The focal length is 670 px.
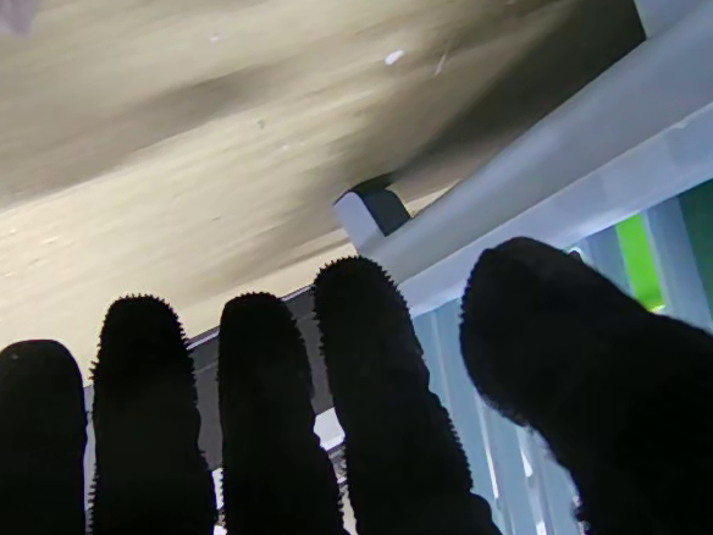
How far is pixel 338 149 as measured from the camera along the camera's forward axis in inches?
10.20

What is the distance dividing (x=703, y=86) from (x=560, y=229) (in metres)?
0.044

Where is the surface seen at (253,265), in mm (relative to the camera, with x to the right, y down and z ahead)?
(-59, -1, 372)

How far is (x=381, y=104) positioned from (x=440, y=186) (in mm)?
200

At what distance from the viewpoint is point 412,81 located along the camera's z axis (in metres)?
0.232

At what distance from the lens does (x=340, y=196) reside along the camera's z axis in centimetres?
32.8

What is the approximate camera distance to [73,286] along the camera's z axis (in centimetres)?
24.5

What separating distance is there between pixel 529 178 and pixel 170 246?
0.451 feet

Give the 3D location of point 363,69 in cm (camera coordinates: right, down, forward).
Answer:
(0.1, -5.7, 19.9)

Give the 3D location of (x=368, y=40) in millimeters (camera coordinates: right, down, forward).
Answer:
(2, -59, 183)

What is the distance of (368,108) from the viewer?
23.2cm

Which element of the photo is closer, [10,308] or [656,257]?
[656,257]

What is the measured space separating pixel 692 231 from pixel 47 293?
205 mm

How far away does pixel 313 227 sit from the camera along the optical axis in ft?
1.186

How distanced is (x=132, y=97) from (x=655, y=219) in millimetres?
132

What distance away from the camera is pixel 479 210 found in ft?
0.738

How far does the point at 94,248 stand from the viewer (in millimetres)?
217

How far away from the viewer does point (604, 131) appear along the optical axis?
0.600ft

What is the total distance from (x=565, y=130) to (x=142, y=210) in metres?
0.127
